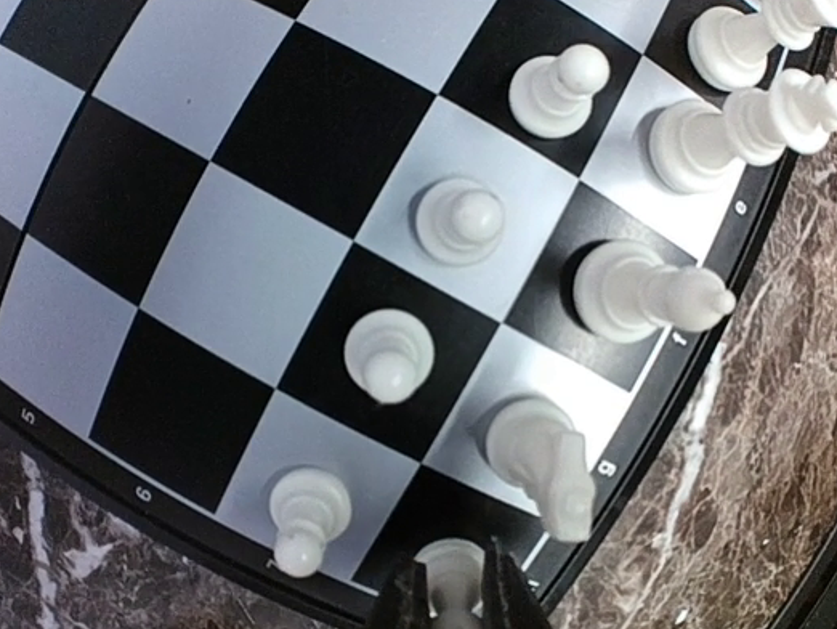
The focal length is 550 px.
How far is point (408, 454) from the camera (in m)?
0.103
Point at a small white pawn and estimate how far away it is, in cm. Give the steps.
Position in the image: (544, 108)
Edges: (519, 68), (592, 106)
Size in pixels = sqrt((592 - 519)^2 + (106 - 68)^2) = 82 px
Physical size: about 1.5 cm
Distance = focal length * physical size / size in pixels = 550 * 1.5 / 82 = 10.1 cm
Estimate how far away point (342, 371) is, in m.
0.101
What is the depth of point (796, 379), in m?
0.131
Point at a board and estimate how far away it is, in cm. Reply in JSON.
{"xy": [209, 98], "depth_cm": 9.4}
